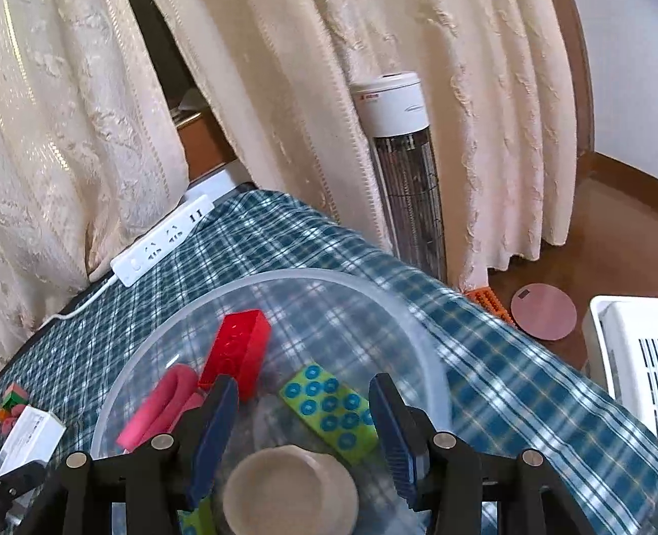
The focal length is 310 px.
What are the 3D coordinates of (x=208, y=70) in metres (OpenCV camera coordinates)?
(-0.188, -0.333, 0.411)

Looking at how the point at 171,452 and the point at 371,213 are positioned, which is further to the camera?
the point at 371,213

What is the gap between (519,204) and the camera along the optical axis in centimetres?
96.3

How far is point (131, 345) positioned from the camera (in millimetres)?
272

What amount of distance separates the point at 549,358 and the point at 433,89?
67.1cm

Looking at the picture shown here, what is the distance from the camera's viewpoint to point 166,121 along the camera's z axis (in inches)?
14.22

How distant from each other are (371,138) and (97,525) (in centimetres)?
53.9

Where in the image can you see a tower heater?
(405,172)

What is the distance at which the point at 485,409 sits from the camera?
13.2 cm

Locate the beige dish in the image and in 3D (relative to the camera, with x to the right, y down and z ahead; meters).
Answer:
(291,505), at (-0.014, 0.100, 0.103)

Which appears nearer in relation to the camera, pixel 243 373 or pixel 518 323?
pixel 243 373

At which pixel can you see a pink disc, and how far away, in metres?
(544, 311), 0.935 metres

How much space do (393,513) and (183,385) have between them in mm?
154

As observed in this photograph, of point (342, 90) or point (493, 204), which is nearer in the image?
point (342, 90)

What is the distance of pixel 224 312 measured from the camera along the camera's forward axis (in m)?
0.235

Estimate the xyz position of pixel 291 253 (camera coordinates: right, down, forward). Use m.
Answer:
(-0.037, -0.014, 0.307)

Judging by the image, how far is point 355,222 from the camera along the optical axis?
54.8 cm

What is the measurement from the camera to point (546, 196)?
38.94 inches

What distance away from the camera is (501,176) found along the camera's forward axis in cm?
84.8

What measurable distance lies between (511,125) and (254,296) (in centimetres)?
94.5
